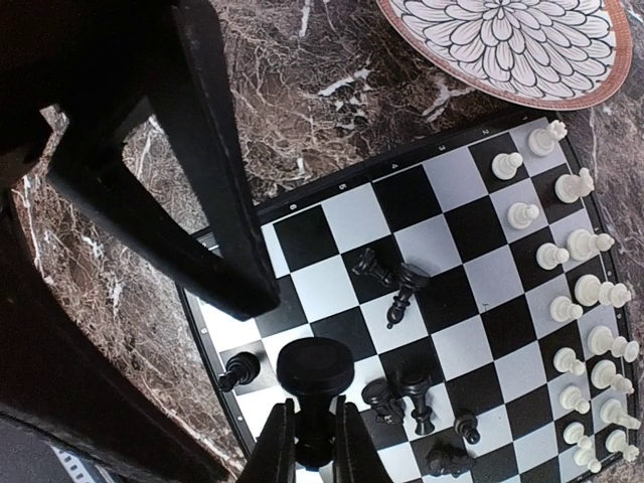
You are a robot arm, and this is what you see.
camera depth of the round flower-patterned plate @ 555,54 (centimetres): 18.5
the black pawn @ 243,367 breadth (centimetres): 1.8
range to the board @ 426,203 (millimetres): 192
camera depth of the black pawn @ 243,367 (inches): 7.7
